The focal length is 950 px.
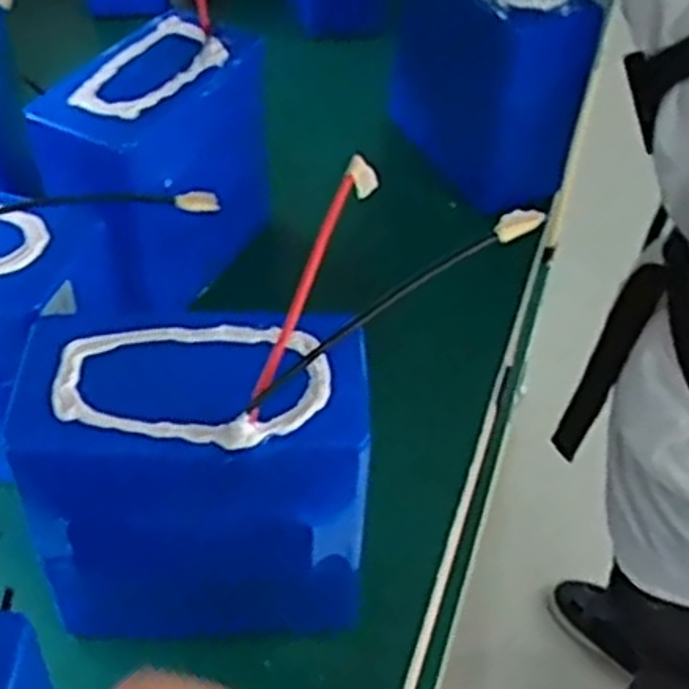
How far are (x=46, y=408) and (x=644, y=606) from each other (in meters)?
0.76

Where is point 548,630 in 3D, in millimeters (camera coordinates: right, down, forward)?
(297, 417, 1424)

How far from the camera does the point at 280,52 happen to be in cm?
89.6

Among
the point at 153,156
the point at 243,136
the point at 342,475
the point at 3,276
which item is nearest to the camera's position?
the point at 342,475

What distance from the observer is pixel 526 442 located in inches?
60.56

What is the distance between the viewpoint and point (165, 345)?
1.276 feet

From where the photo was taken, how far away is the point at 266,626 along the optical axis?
0.44m

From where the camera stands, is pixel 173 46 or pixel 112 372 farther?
pixel 173 46

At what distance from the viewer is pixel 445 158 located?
70.5 cm

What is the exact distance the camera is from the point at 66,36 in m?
0.86

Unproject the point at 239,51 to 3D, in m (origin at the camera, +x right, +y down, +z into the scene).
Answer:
(-0.061, -0.171, 0.545)

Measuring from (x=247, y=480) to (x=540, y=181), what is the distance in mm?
401

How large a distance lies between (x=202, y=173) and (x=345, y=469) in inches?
9.88

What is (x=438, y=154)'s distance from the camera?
0.71 m

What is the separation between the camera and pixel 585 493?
4.908ft

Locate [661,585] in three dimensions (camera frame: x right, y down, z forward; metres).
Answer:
(0.298, 0.227, 0.921)

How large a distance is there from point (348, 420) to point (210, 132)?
9.62 inches

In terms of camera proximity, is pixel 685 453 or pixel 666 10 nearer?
pixel 666 10

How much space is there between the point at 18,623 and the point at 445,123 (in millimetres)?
487

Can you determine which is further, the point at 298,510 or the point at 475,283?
the point at 475,283

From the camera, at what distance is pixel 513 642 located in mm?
1379

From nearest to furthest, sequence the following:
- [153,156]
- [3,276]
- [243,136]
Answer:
1. [3,276]
2. [153,156]
3. [243,136]

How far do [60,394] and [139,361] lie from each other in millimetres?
34
